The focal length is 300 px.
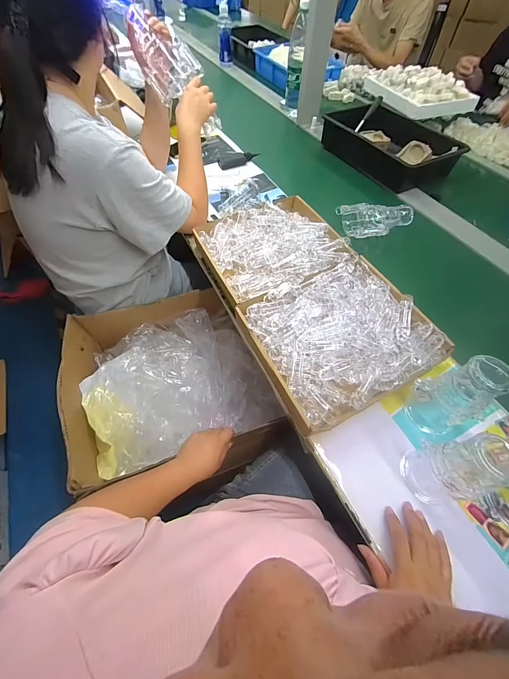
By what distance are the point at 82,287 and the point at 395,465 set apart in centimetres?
77.5

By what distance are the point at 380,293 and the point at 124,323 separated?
0.68 m

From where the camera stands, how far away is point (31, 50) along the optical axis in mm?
446

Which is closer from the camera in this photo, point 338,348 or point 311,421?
point 311,421

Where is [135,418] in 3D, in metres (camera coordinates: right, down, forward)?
(-0.321, 0.208, 0.806)

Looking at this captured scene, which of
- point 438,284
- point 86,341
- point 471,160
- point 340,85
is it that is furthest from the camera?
point 340,85

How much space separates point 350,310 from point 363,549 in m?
0.38

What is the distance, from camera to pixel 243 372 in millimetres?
850

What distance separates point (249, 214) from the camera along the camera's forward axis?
724 mm

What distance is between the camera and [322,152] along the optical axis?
106.0 centimetres

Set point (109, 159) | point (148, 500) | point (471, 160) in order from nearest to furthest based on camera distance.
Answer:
point (148, 500) → point (109, 159) → point (471, 160)

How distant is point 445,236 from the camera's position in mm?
820

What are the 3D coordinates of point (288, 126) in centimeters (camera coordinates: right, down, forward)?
(14.2, -88.6, 117.3)

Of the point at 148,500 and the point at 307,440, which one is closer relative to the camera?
the point at 148,500

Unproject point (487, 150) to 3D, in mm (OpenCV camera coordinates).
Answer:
(818, -667, 1010)

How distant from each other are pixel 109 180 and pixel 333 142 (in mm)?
826

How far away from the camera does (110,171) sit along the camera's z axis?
526mm

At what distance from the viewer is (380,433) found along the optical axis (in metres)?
0.52

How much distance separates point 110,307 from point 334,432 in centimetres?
64.5

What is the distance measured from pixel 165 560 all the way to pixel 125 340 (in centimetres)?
64.9

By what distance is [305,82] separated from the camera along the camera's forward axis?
3.332 ft

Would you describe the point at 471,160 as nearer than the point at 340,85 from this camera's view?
Yes

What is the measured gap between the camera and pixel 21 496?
116.7 centimetres
